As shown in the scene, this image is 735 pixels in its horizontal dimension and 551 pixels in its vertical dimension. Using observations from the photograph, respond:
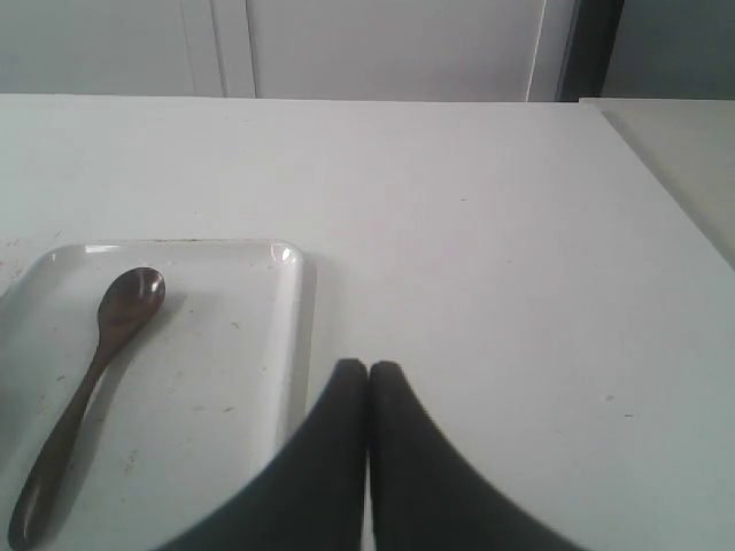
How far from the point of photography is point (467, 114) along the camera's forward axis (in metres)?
0.717

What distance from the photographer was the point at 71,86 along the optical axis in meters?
0.852

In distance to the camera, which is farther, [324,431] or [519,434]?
[519,434]

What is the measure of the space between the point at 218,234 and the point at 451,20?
50.1cm

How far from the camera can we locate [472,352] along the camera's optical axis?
0.375 metres

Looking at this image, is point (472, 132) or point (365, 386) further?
point (472, 132)

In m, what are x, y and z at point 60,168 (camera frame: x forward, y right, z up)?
(0.576, -0.308, 0.082)

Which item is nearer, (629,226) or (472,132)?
(629,226)

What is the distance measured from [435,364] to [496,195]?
0.237 m

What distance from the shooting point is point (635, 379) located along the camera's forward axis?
1.168ft

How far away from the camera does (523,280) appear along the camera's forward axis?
1.439ft

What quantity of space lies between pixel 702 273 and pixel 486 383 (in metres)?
0.218

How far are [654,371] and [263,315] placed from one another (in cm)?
25.9

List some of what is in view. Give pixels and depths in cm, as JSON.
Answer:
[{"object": "tray", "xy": [219, 346], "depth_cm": 37.2}, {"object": "spoon", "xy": [93, 365], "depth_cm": 34.0}]

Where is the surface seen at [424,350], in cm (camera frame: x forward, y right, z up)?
(37.6, 3.9, -6.7)

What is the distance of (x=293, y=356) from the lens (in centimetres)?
36.7

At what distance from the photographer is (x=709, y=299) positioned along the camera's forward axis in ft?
1.380

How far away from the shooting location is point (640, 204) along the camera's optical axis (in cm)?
53.2
